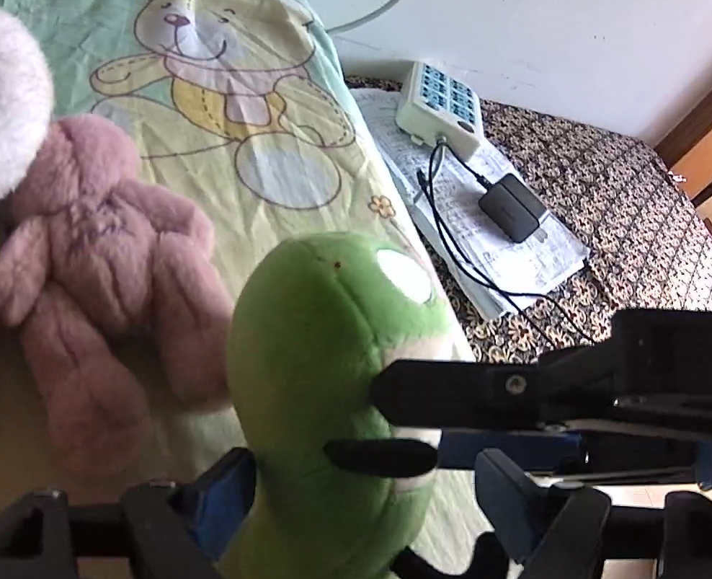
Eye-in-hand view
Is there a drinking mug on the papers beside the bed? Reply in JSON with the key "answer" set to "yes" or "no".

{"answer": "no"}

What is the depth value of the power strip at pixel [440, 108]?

55.2 cm

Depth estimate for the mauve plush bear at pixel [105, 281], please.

18.3 cm

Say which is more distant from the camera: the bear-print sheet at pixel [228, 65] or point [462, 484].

the bear-print sheet at pixel [228, 65]

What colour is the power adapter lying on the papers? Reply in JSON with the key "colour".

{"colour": "black"}

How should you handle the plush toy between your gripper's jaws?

Close the jaws gently around its soft body and lift it slowly so the fabric isn't pinched or torn.

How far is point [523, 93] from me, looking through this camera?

75.6 cm

